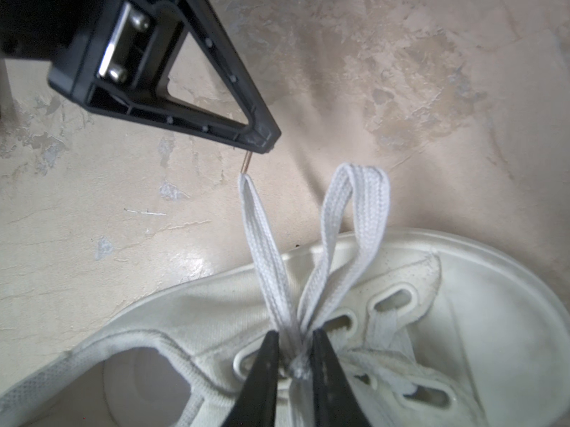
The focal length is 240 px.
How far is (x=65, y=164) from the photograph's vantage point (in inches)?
9.07

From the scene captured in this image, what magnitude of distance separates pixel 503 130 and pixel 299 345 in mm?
179

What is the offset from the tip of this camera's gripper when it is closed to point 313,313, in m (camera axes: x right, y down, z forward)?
(0.008, -0.012, 0.001)

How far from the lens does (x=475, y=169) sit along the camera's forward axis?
0.494 feet

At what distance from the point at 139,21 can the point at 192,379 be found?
4.91 inches

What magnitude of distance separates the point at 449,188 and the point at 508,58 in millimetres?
97

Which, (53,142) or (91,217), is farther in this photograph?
(53,142)

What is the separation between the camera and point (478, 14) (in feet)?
0.546

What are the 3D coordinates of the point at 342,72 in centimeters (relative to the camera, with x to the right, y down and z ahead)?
(4.5, -10.2, 18.3)

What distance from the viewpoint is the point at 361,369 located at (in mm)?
98

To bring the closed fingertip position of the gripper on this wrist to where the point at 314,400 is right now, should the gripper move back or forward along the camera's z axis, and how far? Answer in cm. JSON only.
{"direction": "back", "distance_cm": 1.9}

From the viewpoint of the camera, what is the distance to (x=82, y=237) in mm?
212

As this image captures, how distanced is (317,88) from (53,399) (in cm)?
22.0

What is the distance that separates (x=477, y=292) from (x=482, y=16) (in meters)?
0.188

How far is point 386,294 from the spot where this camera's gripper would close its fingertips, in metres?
0.048

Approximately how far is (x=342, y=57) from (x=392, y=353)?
0.624 feet

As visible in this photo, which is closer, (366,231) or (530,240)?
(366,231)

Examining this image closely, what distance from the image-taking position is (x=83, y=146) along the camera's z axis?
22.9 cm

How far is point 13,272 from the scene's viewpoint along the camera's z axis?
222 millimetres

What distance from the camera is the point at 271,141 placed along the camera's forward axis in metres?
0.126

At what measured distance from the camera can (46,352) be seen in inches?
7.92

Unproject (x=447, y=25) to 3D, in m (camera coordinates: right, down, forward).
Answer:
(0.121, -0.130, 0.170)

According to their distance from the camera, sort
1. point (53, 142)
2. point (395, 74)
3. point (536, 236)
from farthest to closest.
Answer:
1. point (53, 142)
2. point (395, 74)
3. point (536, 236)

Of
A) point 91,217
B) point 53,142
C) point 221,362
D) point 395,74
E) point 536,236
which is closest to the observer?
point 221,362

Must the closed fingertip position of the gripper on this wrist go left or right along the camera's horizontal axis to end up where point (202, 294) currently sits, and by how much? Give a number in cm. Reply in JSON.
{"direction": "left", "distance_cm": 4.4}

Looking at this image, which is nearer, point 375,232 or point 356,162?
point 375,232

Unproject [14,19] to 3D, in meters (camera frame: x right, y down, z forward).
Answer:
(-0.085, -0.058, 0.080)
